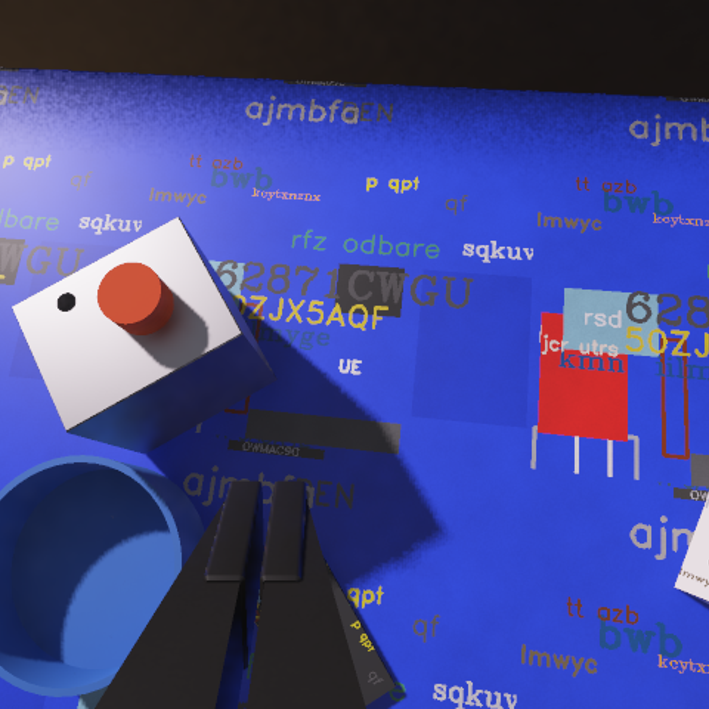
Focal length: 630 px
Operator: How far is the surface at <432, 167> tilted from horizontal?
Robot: approx. 0 deg
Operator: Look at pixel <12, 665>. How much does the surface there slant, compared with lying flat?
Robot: approx. 88 deg
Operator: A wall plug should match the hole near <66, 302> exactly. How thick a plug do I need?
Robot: approx. 0.7 cm
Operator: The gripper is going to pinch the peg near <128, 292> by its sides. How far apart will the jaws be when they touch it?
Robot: approx. 2.1 cm
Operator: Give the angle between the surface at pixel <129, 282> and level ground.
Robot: approx. 0 deg
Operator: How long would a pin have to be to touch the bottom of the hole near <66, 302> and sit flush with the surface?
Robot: approx. 0.8 cm
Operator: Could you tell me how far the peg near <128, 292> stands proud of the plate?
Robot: approx. 1.3 cm
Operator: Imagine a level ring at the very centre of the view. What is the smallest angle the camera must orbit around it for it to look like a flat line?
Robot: approx. 75 deg
